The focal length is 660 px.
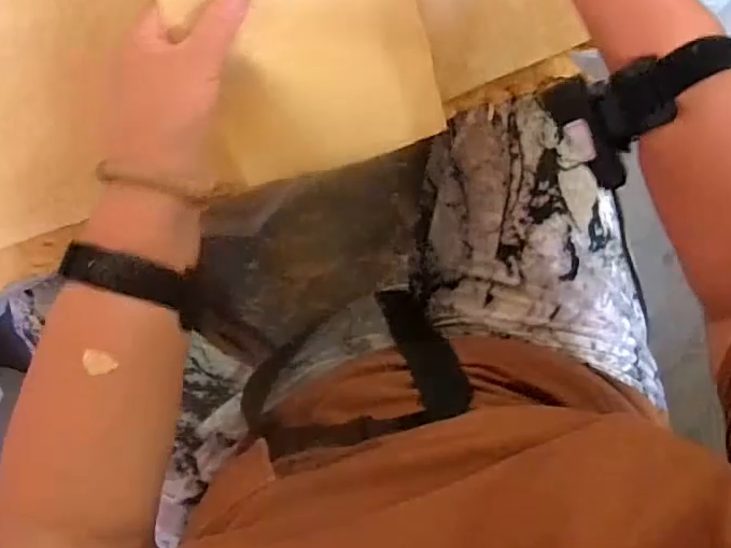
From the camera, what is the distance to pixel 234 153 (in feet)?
1.314

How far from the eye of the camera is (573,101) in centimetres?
35.7

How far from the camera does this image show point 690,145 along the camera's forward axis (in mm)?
299

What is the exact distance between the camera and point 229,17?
14.00 inches

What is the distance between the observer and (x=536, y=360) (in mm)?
444

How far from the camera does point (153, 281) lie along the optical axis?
106.2 cm

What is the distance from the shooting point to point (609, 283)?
474 millimetres

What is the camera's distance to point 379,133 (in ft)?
1.383
